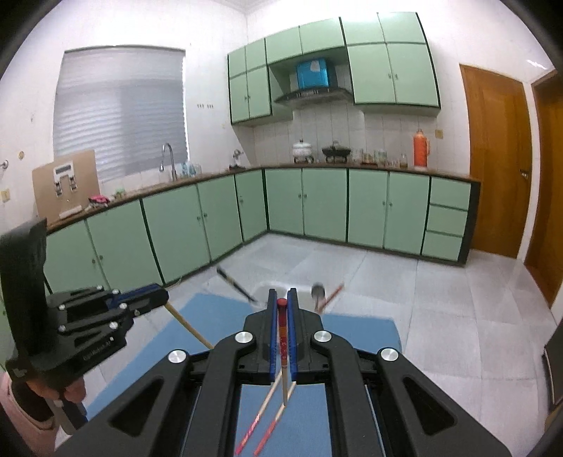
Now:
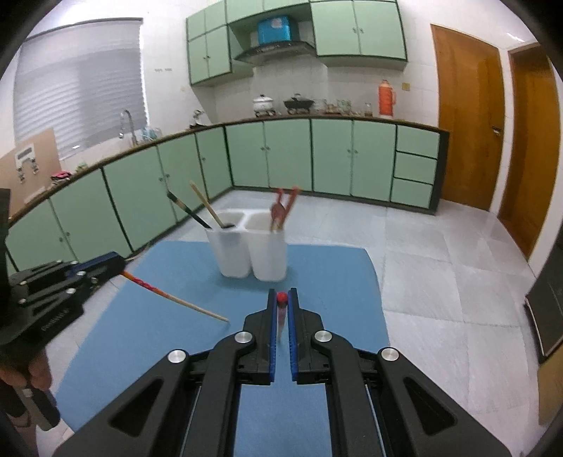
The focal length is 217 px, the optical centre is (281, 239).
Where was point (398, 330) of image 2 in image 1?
hidden
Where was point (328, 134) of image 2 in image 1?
[365, 186]
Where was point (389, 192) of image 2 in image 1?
[420, 245]
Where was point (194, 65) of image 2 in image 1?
[235, 104]
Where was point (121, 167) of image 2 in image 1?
[160, 201]
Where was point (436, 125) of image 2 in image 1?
[468, 172]
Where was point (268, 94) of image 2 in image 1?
[307, 140]
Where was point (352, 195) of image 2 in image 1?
[385, 247]
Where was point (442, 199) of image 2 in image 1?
[471, 249]
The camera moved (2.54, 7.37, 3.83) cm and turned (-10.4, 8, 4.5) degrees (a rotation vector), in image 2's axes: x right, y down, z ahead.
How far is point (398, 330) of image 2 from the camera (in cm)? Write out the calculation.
Match in image 1: hidden, so can't triangulate
Depth ≈ 80.1 cm
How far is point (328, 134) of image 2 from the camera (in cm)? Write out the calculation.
Match in image 1: (365, 186)
Lens distortion: too large to triangulate
Depth ≈ 166.7 cm
